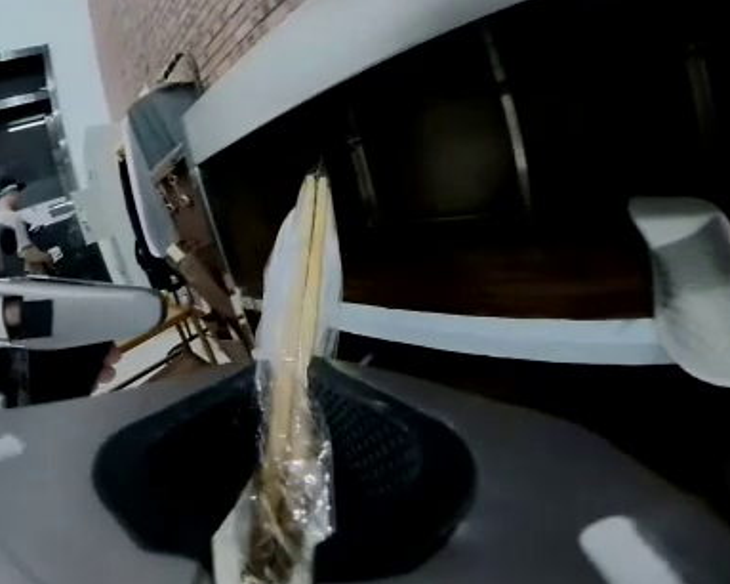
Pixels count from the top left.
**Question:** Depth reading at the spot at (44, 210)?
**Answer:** The depth is 159.3 centimetres.

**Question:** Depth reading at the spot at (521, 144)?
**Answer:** The depth is 47.7 centimetres.

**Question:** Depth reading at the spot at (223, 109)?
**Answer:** The depth is 26.7 centimetres.

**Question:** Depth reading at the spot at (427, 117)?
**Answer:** The depth is 53.5 centimetres.

